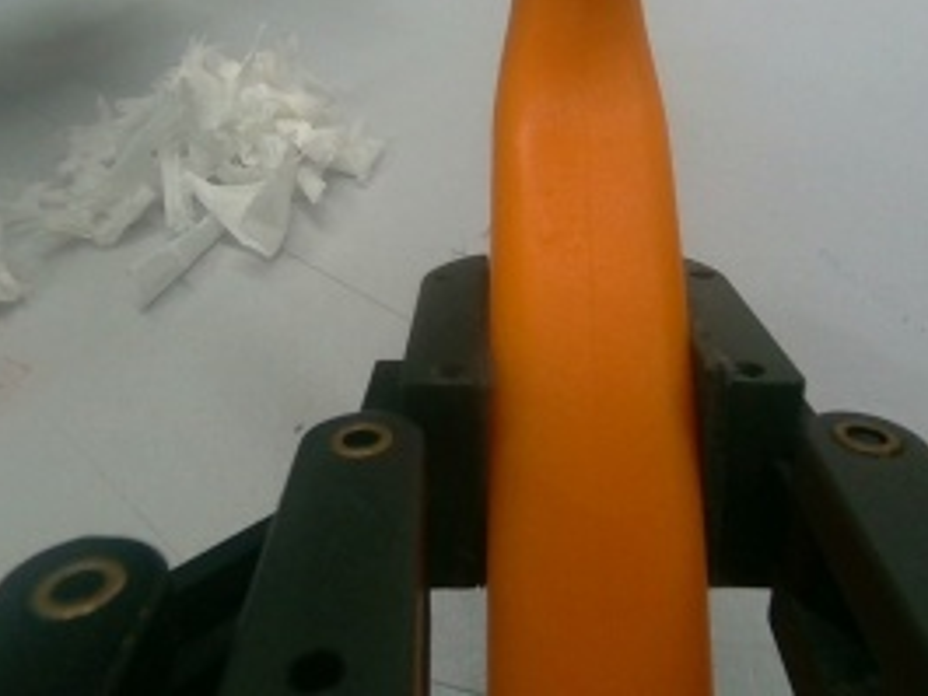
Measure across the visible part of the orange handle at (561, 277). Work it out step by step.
Physical size ≈ 2.2 cm
Endpoints: (493, 279), (679, 274)
Apparent size = √((679 − 493)² + (279 − 274)²) = 186 px
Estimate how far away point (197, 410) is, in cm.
23.0
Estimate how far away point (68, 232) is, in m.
0.309
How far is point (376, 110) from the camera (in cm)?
33.1
